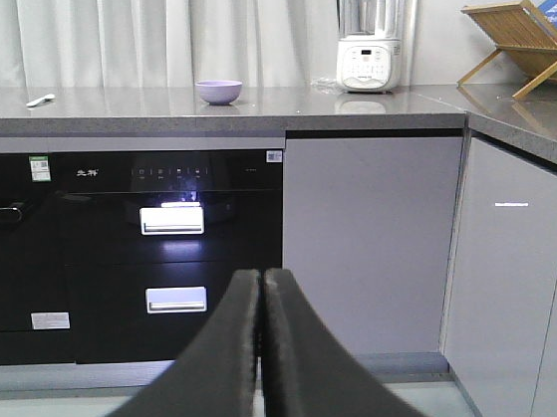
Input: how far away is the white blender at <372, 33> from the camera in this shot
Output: 1.61 metres
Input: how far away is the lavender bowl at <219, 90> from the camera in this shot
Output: 1.33 metres
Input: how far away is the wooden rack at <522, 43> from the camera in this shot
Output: 1.57 metres
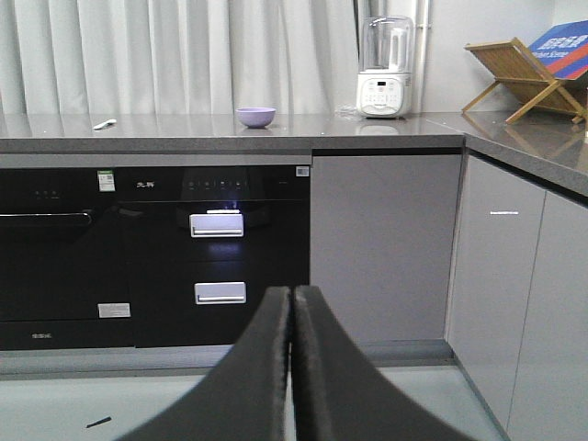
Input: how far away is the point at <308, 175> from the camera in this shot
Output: 1.40 metres
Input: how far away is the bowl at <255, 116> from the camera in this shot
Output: 1.46 metres
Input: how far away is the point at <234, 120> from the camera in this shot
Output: 1.68 metres
